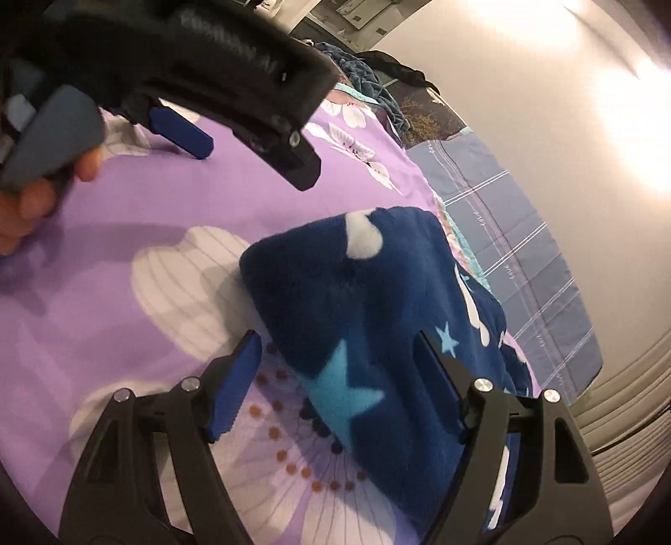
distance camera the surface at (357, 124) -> 0.631 meters
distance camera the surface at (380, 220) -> 0.155 meters
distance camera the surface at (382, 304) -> 0.138 meters
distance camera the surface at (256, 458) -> 0.091 meters
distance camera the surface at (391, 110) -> 0.995 meters
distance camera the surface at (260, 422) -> 0.106 meters
